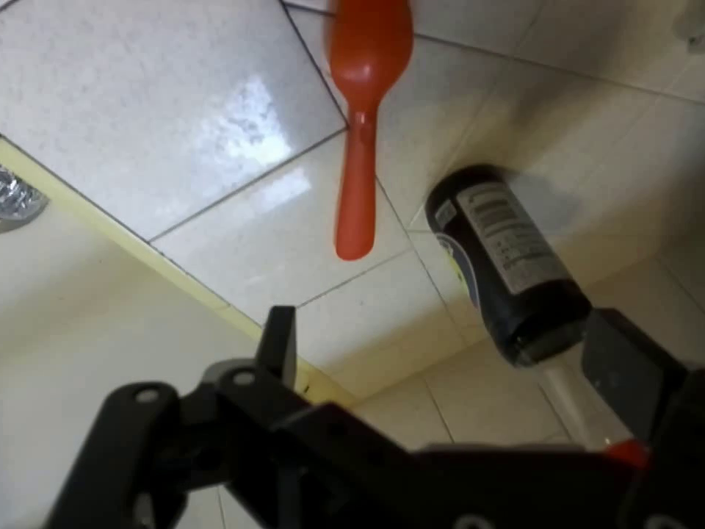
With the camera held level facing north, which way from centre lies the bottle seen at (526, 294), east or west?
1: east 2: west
1
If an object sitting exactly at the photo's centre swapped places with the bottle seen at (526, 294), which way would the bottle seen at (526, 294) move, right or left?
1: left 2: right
1
